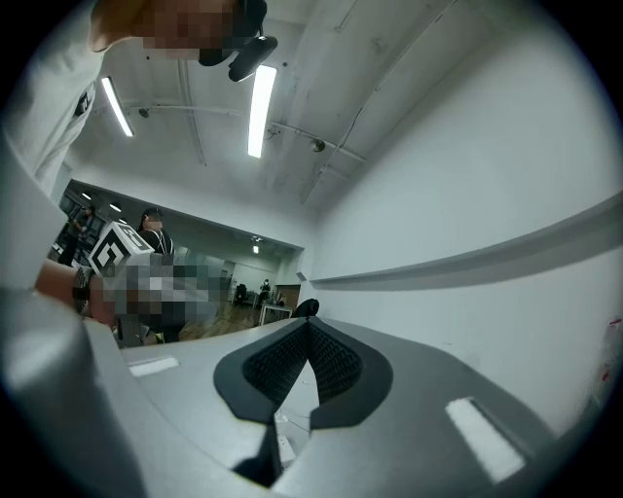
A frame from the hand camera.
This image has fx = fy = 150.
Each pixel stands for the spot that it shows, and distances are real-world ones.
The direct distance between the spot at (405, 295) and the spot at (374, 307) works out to 37.7 cm.
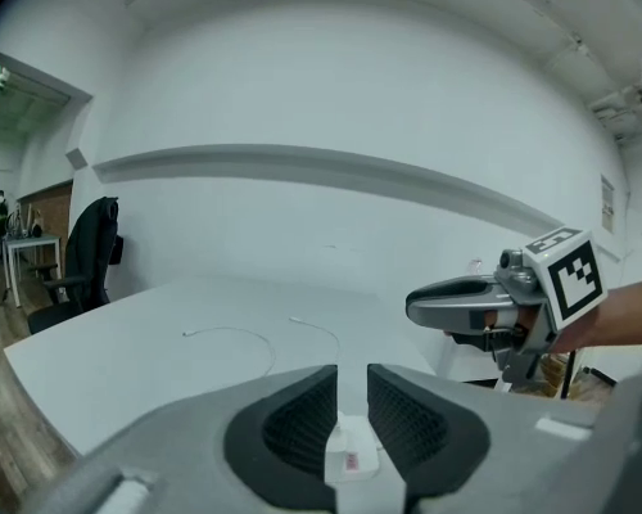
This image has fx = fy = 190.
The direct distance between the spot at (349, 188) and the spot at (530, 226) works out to 137.4 cm.
